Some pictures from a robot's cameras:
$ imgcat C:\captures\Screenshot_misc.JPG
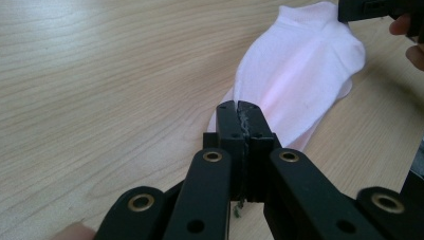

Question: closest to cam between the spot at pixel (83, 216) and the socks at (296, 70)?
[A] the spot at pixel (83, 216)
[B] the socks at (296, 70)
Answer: [A]

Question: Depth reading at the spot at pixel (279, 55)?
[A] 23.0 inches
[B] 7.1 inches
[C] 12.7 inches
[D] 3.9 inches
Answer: [B]

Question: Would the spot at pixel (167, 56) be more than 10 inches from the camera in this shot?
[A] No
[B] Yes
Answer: [A]

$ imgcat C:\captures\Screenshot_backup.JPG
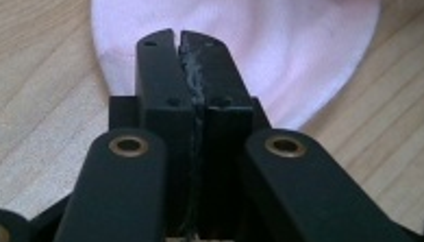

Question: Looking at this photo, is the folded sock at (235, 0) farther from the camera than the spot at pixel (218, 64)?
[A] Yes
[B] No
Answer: [A]

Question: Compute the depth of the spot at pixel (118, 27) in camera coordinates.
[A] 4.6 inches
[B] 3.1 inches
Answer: [A]

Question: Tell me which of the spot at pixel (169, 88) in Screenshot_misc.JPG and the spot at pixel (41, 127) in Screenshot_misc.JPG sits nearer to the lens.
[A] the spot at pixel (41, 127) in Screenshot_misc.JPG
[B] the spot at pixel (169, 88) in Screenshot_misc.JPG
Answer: [A]

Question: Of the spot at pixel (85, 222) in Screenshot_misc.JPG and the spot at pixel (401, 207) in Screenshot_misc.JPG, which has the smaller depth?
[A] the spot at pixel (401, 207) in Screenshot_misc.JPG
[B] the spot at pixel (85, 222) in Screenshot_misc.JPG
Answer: [A]

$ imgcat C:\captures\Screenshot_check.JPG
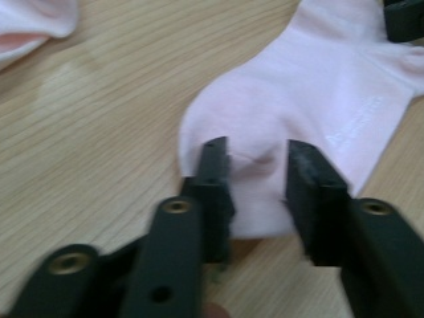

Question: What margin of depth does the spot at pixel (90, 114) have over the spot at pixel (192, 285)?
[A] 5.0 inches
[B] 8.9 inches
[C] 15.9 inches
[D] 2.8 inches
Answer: [D]

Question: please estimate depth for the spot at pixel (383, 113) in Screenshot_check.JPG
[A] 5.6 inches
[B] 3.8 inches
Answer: [A]

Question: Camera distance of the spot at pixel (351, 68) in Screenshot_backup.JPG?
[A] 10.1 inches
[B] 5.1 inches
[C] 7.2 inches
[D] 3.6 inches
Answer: [B]

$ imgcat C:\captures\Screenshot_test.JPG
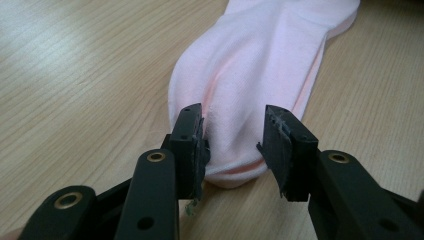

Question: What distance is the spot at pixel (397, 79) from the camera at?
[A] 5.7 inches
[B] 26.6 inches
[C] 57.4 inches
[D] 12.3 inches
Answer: [A]

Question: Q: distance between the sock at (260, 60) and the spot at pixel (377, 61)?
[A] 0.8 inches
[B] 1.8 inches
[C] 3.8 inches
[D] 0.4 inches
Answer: [C]

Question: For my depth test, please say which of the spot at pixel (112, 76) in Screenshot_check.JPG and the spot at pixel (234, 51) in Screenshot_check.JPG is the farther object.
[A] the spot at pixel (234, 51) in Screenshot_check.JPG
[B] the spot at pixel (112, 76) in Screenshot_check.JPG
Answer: [A]

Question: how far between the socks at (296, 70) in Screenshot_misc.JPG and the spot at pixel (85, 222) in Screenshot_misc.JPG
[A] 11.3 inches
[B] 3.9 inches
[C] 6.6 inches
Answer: [C]

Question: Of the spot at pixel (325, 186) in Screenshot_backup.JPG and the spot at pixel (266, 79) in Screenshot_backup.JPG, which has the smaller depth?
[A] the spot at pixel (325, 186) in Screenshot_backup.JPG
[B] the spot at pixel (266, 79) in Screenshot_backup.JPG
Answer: [A]

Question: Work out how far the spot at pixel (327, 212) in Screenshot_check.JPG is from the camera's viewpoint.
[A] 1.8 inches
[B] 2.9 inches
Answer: [B]

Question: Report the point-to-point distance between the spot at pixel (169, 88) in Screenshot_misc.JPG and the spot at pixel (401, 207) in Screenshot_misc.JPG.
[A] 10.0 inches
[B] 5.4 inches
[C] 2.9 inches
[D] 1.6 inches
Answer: [B]

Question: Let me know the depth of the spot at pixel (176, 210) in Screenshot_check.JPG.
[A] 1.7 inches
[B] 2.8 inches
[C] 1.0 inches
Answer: [B]

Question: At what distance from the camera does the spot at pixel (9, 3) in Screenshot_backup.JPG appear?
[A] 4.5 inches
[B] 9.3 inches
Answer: [A]

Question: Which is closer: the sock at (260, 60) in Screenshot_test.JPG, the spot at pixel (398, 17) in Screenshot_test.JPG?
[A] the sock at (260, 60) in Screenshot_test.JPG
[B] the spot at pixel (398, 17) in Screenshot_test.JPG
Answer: [A]

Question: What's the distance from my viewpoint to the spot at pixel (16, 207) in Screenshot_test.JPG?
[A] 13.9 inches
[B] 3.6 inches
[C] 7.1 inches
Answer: [B]

